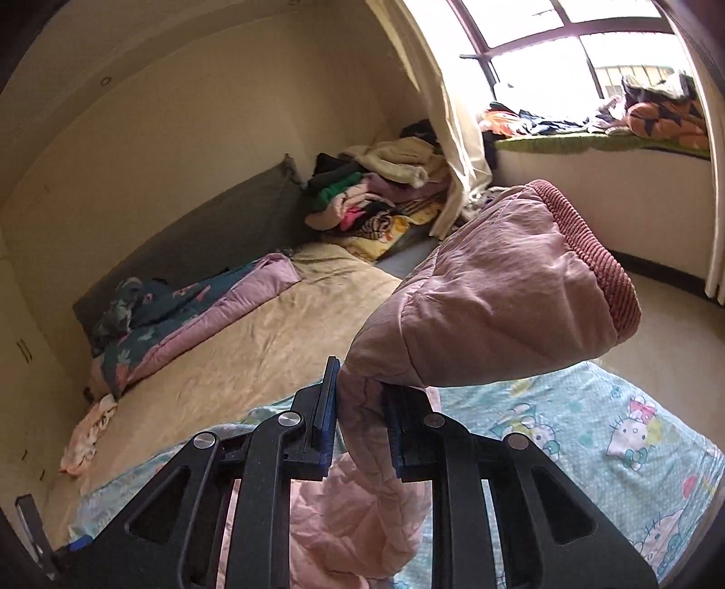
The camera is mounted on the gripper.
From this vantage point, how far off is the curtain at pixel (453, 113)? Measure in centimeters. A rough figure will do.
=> Roughly 122 cm.
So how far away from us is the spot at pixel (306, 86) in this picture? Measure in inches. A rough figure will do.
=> Close to 71 in.
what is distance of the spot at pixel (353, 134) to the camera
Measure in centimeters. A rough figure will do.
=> About 207 cm.
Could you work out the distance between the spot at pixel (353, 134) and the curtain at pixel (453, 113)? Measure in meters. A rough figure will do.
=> Close to 1.09 m.
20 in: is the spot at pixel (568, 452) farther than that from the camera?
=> No.
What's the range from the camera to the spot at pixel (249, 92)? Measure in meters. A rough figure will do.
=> 1.67 m from the camera.
